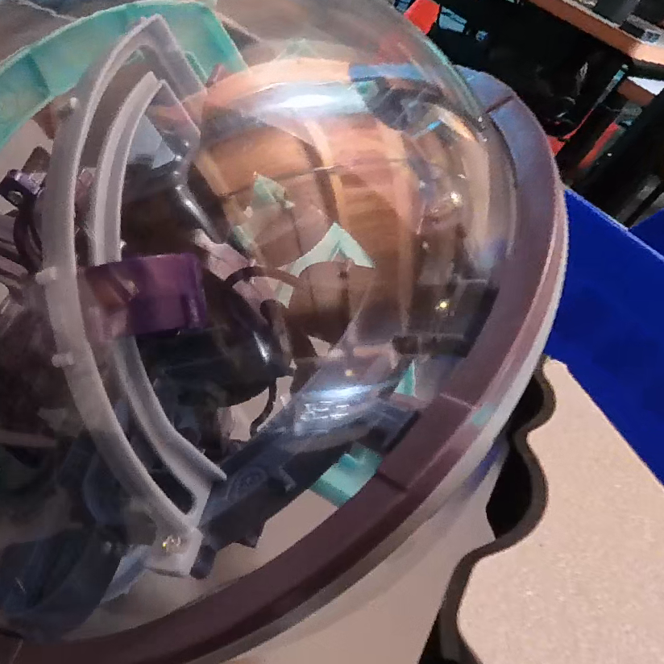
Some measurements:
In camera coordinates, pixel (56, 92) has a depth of 10 cm.
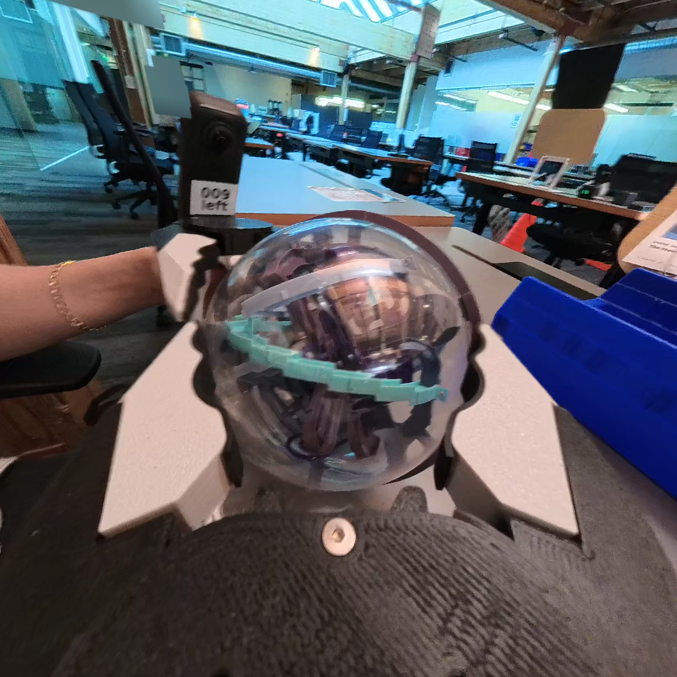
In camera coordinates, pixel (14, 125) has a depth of 396 cm.
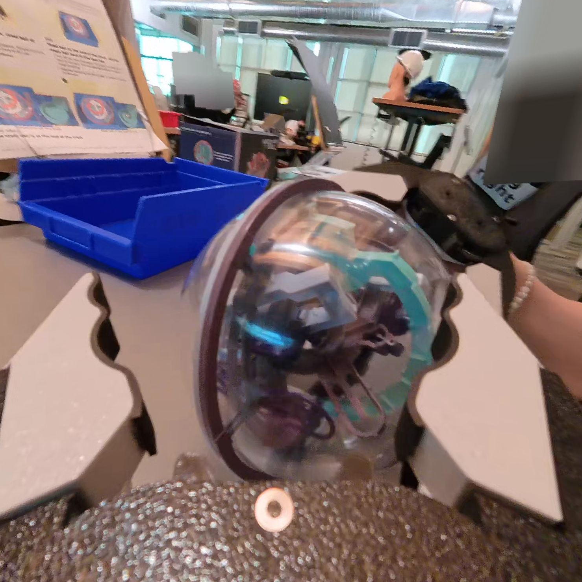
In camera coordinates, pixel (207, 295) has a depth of 12 cm.
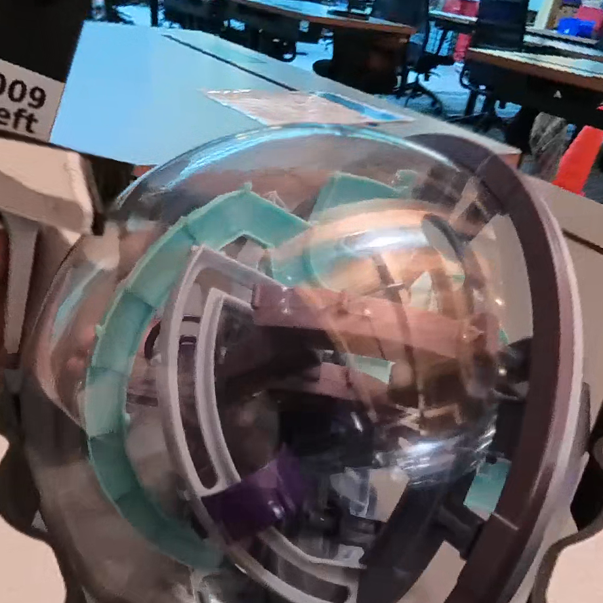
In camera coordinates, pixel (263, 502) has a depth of 10 cm.
